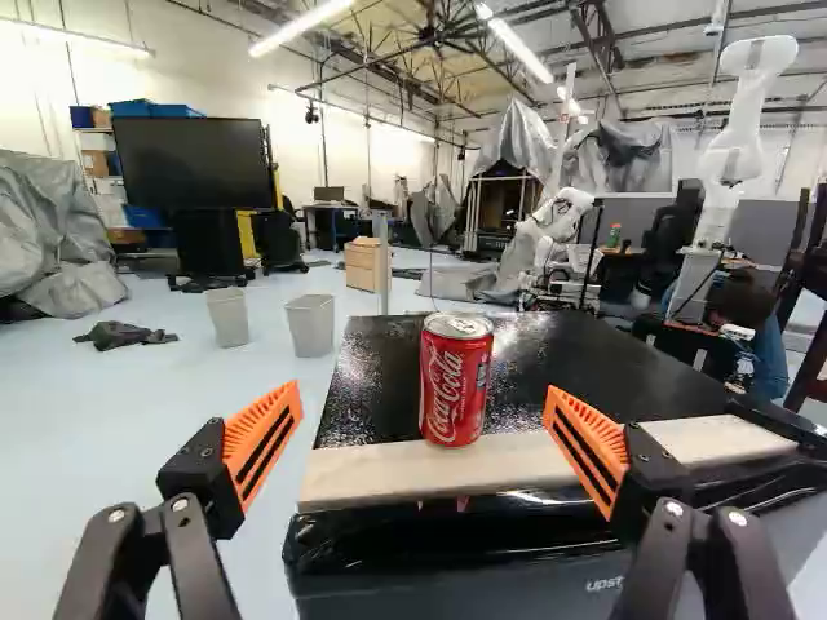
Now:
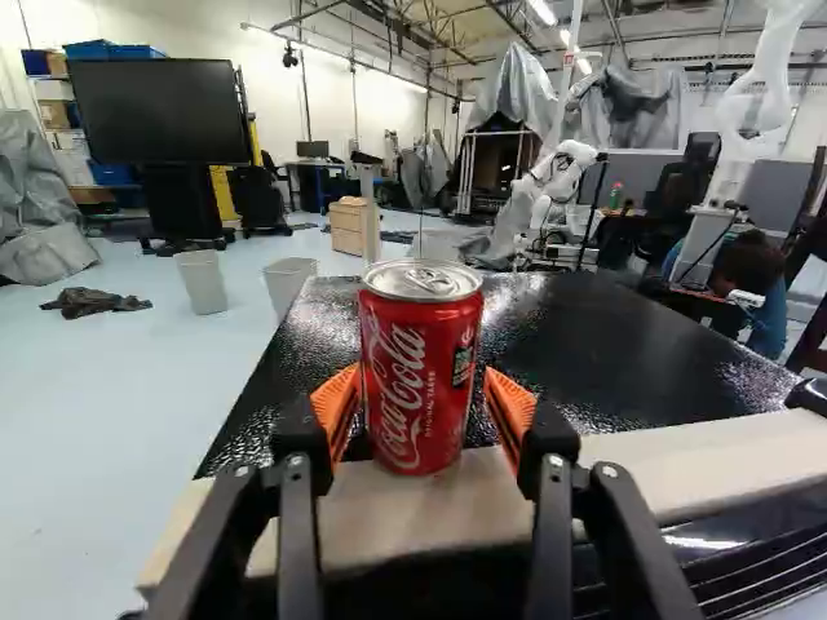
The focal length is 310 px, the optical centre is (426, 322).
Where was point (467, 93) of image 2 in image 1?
[472, 142]
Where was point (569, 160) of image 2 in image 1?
[568, 205]
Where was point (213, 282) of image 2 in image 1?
[239, 317]
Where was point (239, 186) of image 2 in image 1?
[261, 228]
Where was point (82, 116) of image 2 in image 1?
[122, 166]
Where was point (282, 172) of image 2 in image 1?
[300, 214]
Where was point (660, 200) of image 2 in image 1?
[656, 240]
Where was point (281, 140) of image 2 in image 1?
[300, 185]
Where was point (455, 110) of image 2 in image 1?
[461, 157]
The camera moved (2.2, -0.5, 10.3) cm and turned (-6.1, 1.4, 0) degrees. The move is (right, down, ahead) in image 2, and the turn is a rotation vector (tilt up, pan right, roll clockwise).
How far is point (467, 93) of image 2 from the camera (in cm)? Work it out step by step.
In image 1: (472, 142)
Lens distortion: small
With the camera's turn undone = (472, 142) rotated by (6.1, -1.4, 0) degrees = (467, 96)
Disparity in y = 96 - 93 = 3 px, too small to triangulate
Estimated depth ≈ 827.1 cm
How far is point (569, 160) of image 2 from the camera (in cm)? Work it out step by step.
In image 1: (568, 205)
Lens distortion: small
With the camera's turn undone = (568, 205) rotated by (6.1, -1.4, 0) degrees = (565, 167)
Disparity in y = 167 - 160 = 7 px, too small to triangulate
Estimated depth ≈ 202.1 cm
